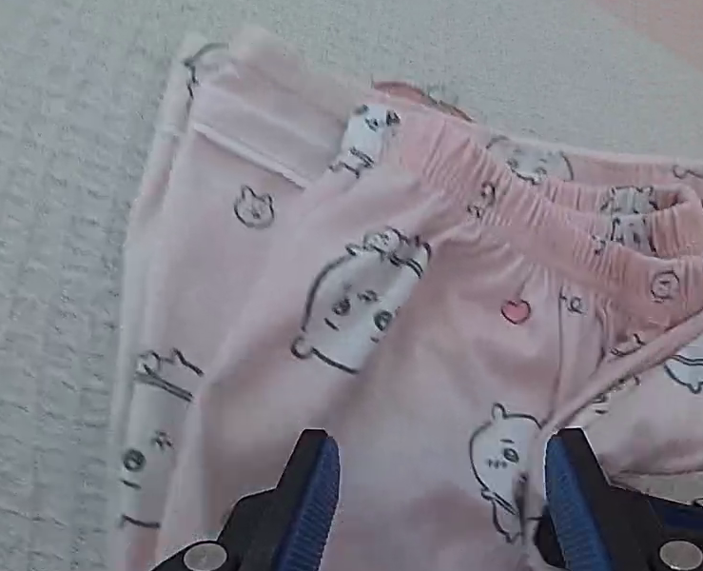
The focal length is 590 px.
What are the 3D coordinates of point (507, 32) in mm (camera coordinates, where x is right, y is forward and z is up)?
(68, 245, 116)

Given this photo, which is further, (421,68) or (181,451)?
(421,68)

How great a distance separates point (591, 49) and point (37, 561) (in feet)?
1.047

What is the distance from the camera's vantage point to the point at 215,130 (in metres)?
0.158

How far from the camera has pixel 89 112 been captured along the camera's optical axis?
154 mm

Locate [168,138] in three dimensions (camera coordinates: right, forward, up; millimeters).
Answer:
(-53, 158, 41)

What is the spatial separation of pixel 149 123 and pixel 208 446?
0.309 ft

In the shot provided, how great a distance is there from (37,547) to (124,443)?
0.116 feet

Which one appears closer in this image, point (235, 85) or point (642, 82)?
point (235, 85)

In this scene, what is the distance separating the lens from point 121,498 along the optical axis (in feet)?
0.414

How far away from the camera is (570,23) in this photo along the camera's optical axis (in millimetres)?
273

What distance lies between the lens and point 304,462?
102 millimetres

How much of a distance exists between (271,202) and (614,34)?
0.817 feet

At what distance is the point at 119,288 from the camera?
5.74 inches

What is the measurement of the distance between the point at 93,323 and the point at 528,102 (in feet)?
0.626

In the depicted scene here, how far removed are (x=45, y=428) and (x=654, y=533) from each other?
0.429ft

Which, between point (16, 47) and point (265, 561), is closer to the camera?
point (265, 561)

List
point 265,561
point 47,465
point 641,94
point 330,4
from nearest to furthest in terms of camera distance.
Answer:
1. point 265,561
2. point 47,465
3. point 330,4
4. point 641,94

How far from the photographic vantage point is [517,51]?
244 millimetres

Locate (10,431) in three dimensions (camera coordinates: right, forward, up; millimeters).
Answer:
(-83, 122, -34)

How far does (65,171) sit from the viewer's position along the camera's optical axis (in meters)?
0.147

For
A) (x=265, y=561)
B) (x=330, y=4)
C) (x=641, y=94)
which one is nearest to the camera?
(x=265, y=561)

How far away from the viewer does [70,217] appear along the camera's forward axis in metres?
0.145
